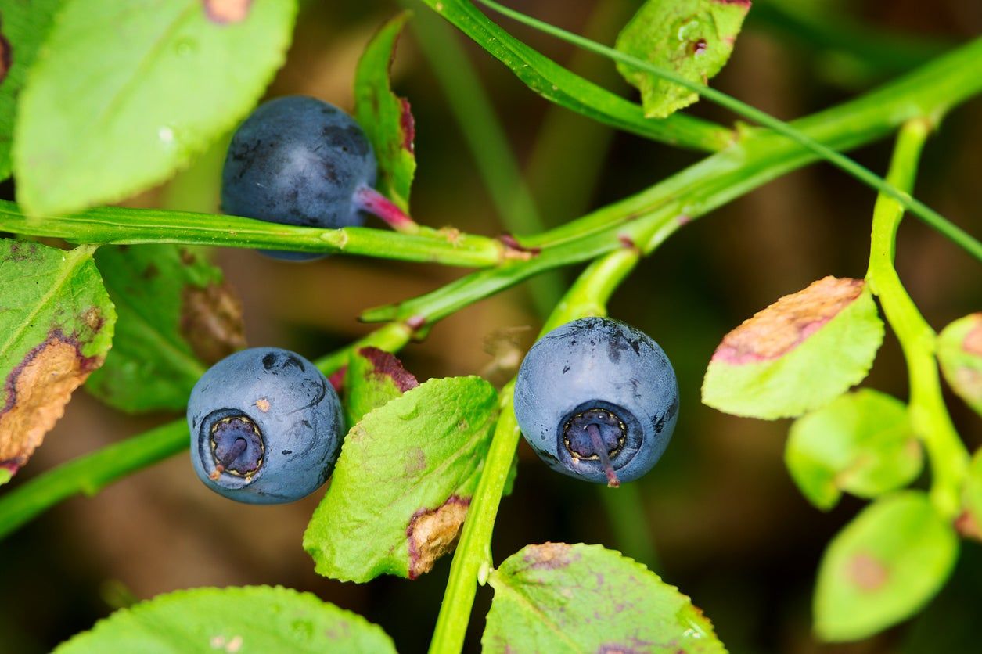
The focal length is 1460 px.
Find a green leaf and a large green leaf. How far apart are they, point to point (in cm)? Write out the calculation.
Green leaf: at (232, 624), depth ≈ 6.7 cm
Large green leaf: at (404, 481), depth ≈ 7.2 cm
Gap across the image ≈ 1.0 cm
Depth gap = 7.2 - 6.7 = 0.5 cm
Total distance = √(gap across the image² + depth gap²) = √(1.0² + 0.5²) = 1.1 cm
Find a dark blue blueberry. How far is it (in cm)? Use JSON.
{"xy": [597, 400], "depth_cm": 6.9}
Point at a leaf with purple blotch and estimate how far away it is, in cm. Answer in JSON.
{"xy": [796, 352], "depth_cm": 6.6}
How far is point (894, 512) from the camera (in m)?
0.06
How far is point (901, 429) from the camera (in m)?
0.06
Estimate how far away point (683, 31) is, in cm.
7.8
